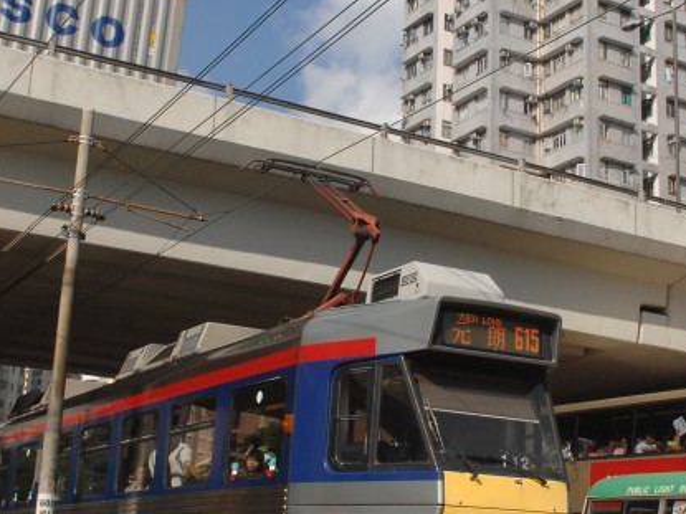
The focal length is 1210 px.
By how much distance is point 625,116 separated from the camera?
6920 centimetres

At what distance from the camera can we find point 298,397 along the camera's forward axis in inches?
474

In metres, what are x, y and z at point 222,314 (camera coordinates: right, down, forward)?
(-2.43, 1.17, 24.64)

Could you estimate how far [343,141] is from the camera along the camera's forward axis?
63.1 ft

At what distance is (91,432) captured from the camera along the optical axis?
17365 millimetres

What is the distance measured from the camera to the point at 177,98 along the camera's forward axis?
18.1m

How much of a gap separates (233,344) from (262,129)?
18.6ft

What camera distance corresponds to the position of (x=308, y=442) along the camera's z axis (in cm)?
1183

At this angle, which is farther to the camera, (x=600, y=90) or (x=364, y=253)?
(x=600, y=90)

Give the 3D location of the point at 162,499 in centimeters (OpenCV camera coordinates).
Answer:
(-214, 290, 1453)

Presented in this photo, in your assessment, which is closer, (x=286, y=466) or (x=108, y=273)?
(x=286, y=466)

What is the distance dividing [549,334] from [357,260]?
9165 millimetres

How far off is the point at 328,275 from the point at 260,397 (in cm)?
788

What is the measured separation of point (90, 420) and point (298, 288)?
4.89m

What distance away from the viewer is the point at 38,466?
731 inches

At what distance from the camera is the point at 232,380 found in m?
13.4

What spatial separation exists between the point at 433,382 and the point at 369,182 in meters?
8.40

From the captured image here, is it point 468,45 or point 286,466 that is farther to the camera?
point 468,45

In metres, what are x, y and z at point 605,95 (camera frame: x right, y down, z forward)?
(15.11, -9.30, 68.94)

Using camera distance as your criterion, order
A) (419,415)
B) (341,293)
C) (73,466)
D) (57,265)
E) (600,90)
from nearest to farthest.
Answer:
(419,415)
(341,293)
(73,466)
(57,265)
(600,90)

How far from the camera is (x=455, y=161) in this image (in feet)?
67.2

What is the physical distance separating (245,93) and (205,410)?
5.78m

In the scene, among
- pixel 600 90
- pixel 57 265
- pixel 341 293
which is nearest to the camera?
pixel 341 293
